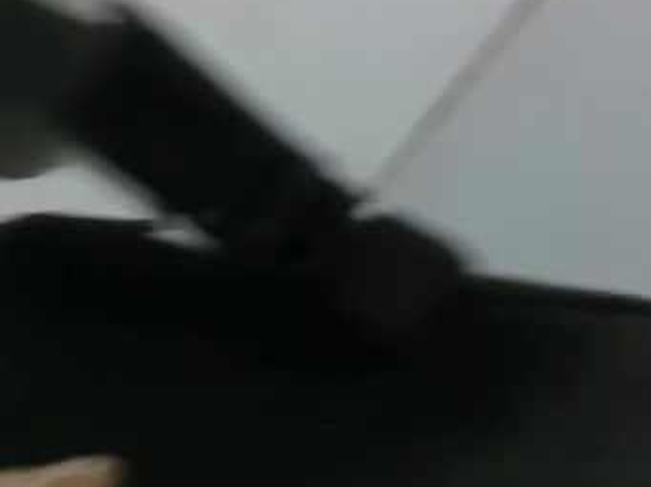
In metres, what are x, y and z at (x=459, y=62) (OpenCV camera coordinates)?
(0.097, -0.131, 0.838)

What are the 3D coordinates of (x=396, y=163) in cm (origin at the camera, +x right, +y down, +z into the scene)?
(5.1, -5.8, 83.5)

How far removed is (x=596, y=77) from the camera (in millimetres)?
759

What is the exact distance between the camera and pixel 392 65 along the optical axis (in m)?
0.820

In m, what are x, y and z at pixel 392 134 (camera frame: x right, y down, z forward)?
(0.048, -0.078, 0.832)

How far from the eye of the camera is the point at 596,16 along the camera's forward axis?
789 mm

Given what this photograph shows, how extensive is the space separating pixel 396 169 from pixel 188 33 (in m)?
0.176

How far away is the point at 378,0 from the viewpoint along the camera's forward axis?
80.6 cm

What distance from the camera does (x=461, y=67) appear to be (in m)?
0.840

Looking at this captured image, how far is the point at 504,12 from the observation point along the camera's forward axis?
33.19 inches

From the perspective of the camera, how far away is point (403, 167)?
0.831 meters

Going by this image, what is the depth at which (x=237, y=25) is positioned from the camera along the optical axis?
30.53 inches

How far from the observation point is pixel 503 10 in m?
0.841
